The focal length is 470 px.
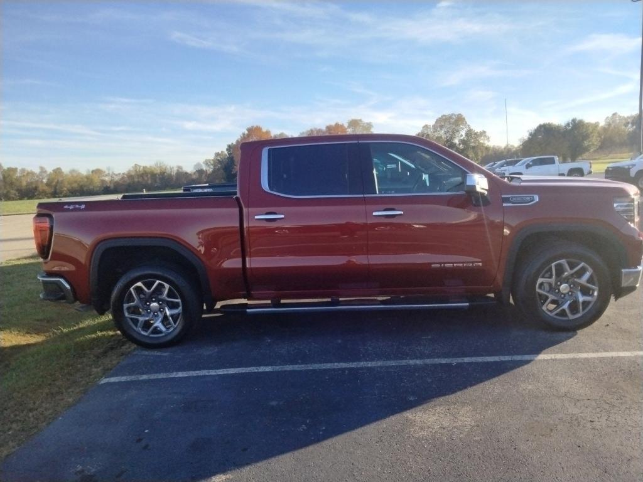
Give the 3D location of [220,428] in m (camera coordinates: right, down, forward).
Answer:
(-0.72, 1.34, 3.34)

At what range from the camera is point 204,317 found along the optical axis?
19.5ft

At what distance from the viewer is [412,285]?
477 cm

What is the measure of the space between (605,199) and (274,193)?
3261 mm

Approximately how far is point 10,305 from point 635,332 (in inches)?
322

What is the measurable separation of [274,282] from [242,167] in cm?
122

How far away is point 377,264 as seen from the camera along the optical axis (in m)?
4.64

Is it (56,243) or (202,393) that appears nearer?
(202,393)

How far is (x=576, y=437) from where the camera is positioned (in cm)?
304

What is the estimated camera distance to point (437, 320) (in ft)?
17.5

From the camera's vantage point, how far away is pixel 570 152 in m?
46.1

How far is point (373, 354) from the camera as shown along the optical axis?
443 centimetres

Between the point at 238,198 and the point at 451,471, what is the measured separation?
3.07 metres

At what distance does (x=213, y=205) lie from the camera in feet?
15.2

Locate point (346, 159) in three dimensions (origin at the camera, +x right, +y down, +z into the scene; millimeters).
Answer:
(254, -840, 4789)

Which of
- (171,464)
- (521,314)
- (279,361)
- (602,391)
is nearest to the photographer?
(171,464)

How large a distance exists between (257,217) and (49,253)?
213 cm

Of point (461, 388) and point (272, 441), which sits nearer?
point (272, 441)

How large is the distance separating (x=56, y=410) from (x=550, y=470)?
363 cm

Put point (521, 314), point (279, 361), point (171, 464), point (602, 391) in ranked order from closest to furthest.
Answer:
point (171, 464)
point (602, 391)
point (279, 361)
point (521, 314)

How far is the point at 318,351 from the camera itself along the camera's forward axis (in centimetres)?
458

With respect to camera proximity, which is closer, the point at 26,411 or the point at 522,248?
the point at 26,411

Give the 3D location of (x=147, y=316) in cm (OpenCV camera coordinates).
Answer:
(-179, 78, 481)
